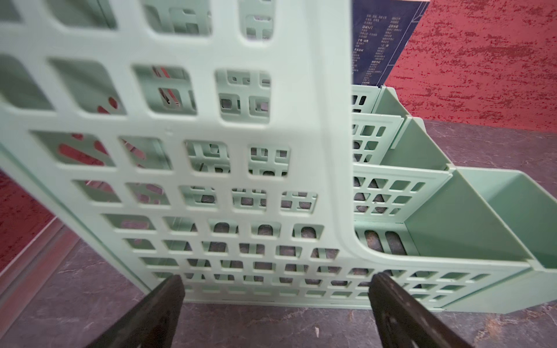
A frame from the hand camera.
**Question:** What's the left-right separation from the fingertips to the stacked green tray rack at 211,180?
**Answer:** left 2.5 centimetres

